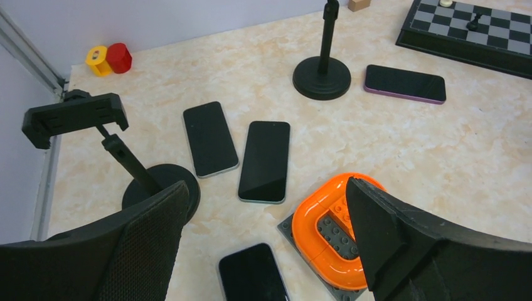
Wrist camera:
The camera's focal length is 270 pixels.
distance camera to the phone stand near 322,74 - 52 cm
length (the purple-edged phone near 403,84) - 14 cm
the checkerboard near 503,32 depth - 54 cm
